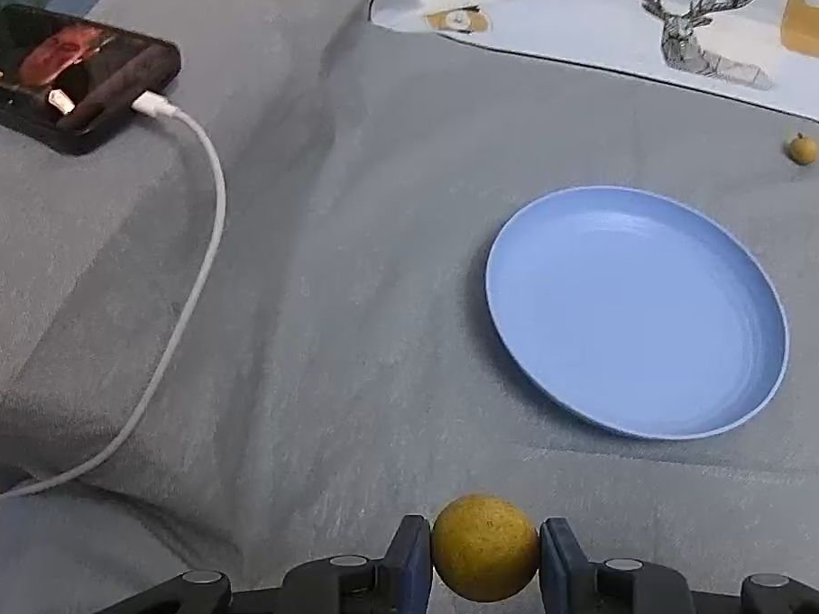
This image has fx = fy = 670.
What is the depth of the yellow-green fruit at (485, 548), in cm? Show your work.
Actual size: about 2.3 cm
Opposite edges: (485, 495), (485, 601)
Size in pixels = 601 - 495 = 106 px
Depth = focal length * actual size / size in pixels = 670 * 2.3 / 106 = 14.5 cm
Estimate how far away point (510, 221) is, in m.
0.42
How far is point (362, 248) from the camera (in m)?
0.43
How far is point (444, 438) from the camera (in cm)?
35.9
